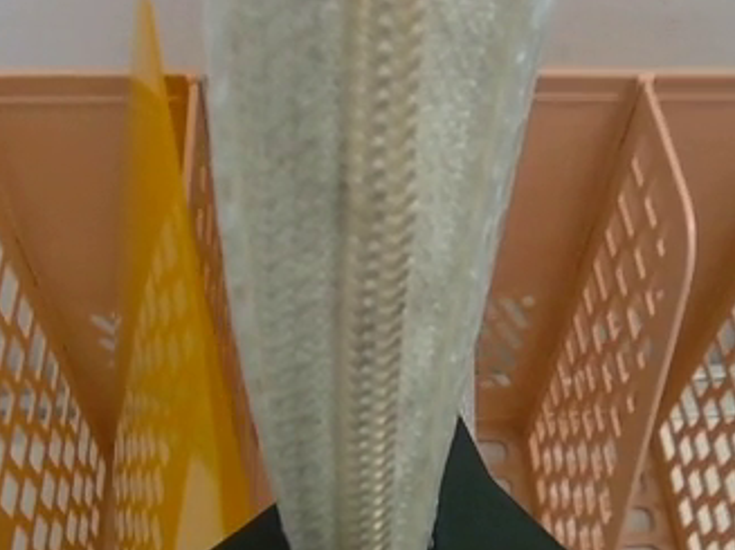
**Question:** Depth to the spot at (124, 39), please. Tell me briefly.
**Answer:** Maybe 39.1cm.

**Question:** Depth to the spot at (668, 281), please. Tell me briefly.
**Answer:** Maybe 28.8cm.

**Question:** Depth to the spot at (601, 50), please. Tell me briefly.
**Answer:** Maybe 40.6cm.

